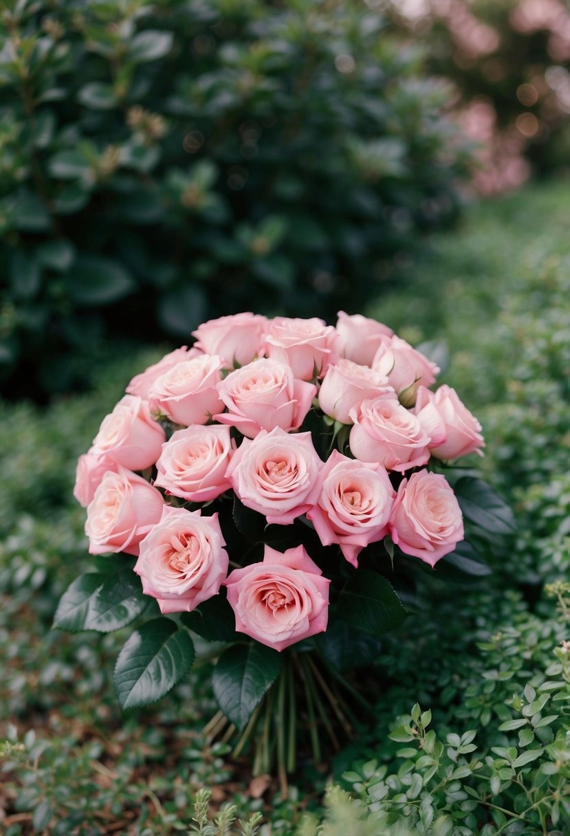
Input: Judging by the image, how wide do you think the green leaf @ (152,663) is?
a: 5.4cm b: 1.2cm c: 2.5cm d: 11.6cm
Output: a
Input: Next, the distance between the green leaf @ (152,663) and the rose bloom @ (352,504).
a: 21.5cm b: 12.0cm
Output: a
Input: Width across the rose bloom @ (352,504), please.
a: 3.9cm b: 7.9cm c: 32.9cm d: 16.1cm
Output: b
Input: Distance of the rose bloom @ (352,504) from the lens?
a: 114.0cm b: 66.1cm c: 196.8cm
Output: b
